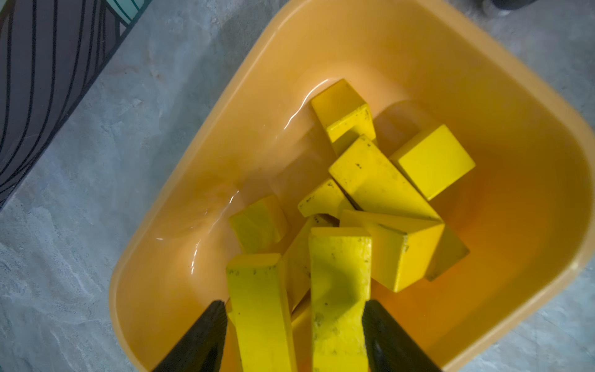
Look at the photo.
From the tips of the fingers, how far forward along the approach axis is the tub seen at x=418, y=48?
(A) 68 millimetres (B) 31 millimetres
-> A
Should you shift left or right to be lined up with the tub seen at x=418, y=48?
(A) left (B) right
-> B
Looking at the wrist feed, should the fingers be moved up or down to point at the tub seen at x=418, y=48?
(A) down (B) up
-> B
